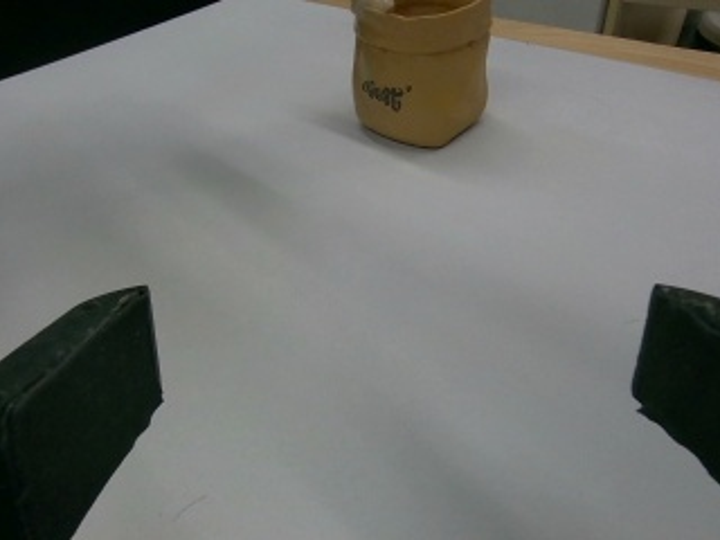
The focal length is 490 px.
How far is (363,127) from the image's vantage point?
1.091 feet

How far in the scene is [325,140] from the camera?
0.325 metres

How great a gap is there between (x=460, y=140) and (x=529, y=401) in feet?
0.602

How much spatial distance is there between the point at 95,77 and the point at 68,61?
8.6 centimetres

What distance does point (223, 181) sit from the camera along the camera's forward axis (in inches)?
11.93

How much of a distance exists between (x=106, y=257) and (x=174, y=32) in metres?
0.399

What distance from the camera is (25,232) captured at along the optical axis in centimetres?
28.7

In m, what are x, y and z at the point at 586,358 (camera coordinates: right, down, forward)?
(0.083, 0.033, 0.182)

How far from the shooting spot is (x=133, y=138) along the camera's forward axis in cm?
36.2

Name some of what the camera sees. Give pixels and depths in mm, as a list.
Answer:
- pot (421,86): 274 mm

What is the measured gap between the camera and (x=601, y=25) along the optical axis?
1318mm

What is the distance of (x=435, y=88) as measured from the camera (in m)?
0.275

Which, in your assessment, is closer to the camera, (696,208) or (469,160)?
(696,208)

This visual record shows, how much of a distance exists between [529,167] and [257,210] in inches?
6.08

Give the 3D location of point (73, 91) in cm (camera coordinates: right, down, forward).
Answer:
(-26.8, -16.7, 44.9)

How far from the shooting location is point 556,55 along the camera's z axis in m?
0.379

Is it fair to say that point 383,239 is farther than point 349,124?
No

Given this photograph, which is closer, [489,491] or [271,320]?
[489,491]
